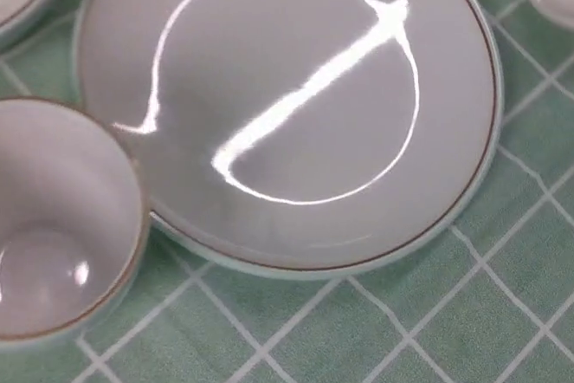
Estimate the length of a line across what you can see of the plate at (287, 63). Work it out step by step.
Physical size ≈ 17.8 cm
Opposite edges: (83, 101), (501, 101)
Size in the image = 501 − 83 = 418 px
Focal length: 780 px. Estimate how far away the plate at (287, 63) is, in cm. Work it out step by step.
Distance from the camera = focal length × physical size / size in the image = 780 × 17.8 / 418 = 33.2 cm
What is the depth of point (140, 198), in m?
0.279
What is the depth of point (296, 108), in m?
0.341
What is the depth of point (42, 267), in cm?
30.3
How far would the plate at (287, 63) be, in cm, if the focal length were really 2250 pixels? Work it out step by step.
Distance from the camera = focal length × physical size / size in the image = 2250 × 17.8 / 418 = 95.8 cm
